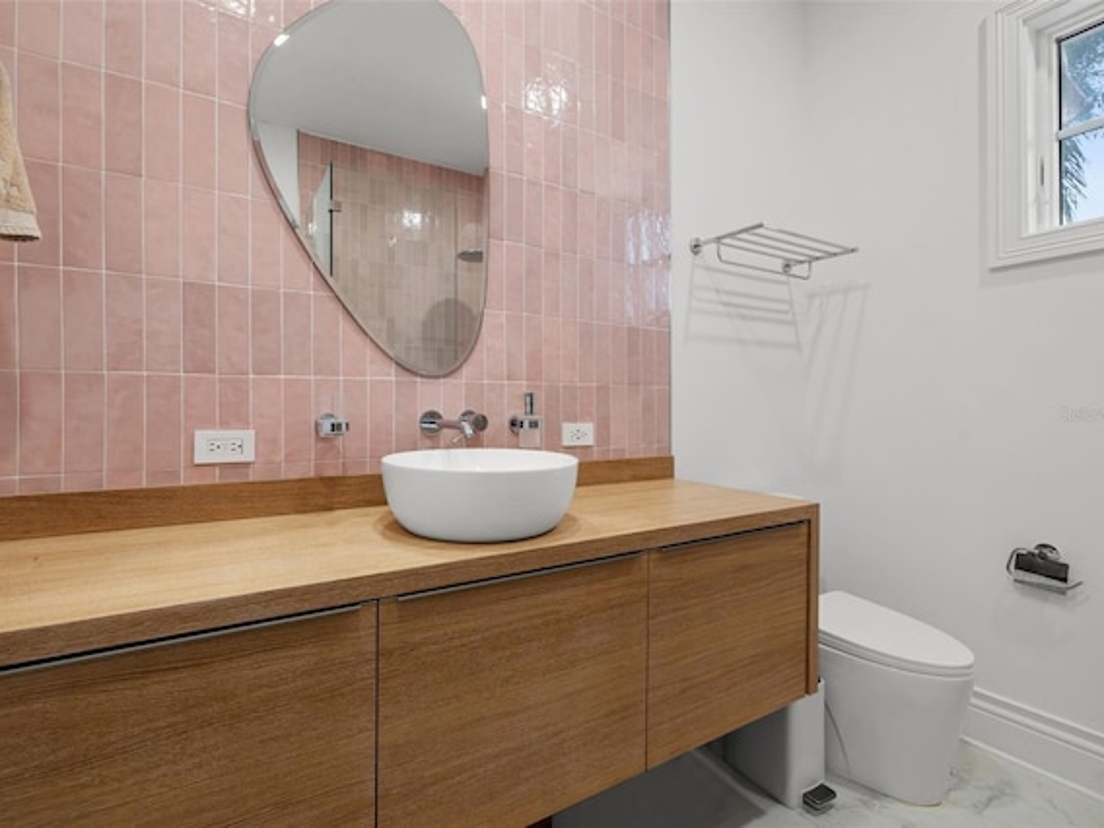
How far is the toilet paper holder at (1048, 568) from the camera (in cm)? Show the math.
Endpoints: (1006, 565), (1082, 582)
True span ≈ 23.3 cm
Span in the image = √((1082 − 1006)² + (582 − 565)²) = 78 px
Focal length ≈ 570 px
Depth = focal length × true span ÷ span in the image = 570 × 23.3 ÷ 78 = 170.3 cm
